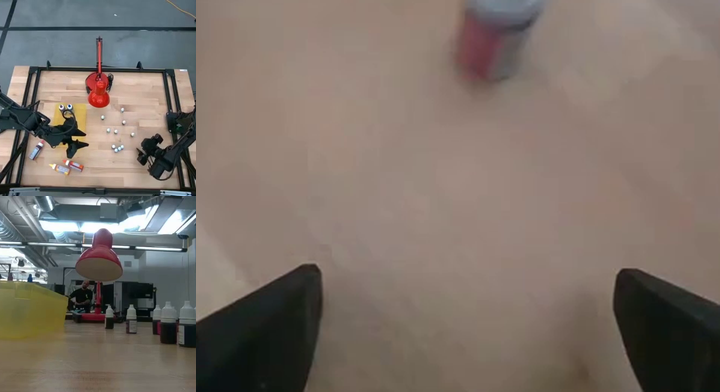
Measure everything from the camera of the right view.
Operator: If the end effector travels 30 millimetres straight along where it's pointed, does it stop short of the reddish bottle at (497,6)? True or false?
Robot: False
